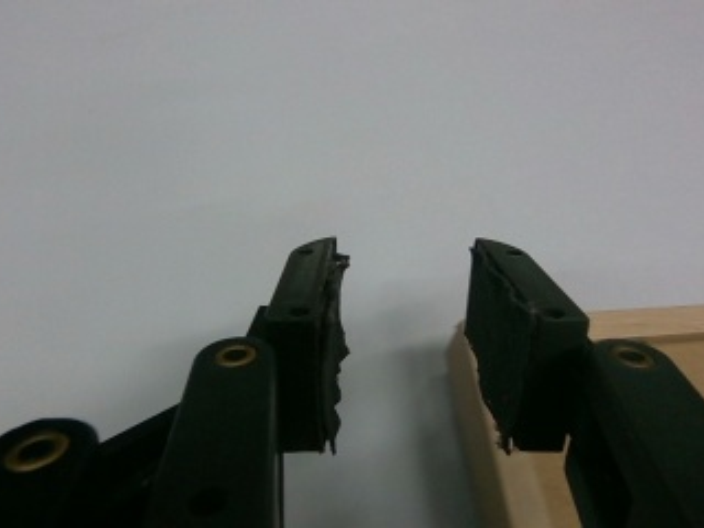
Q: Measured from the camera, is point column 256, row 67 farther than point column 599, row 502? Return a boolean.
A: True
Q: Measured from the camera, is point column 630, row 284 farther than point column 315, row 364? Return a boolean.
A: True
Q: Measured from the camera, is point column 240, row 361 farther than point column 322, row 93? Return a boolean.
A: False
Q: Compute the norm of the vector from point column 256, row 67 to point column 148, row 333. (in inches)
A: 6.0 in.
Q: does point column 148, row 333 exceed 3 in in distance from the camera
Return a boolean.
A: True
Q: Let me check the distance from point column 240, row 361 to point column 322, row 93. (in inches)
A: 7.6 in.
Q: How far is it from point column 599, row 502 over to point column 630, row 284? (in inches)
A: 5.4 in.
